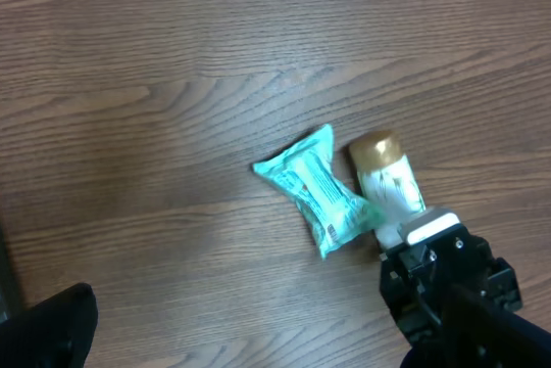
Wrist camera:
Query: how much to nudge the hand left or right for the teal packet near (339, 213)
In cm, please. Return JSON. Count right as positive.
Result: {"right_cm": 7.5}
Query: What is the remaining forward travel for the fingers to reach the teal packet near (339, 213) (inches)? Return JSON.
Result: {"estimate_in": 8.4}
